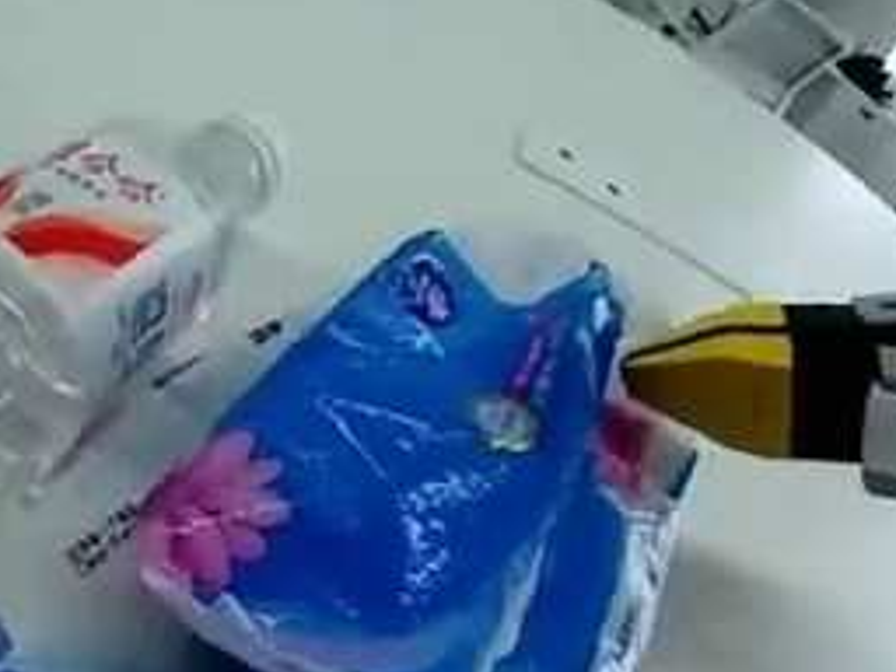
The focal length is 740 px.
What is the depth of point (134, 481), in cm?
15.4
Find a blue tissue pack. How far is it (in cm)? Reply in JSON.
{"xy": [421, 530], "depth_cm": 14.1}
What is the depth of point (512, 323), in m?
0.189
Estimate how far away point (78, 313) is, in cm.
13.1
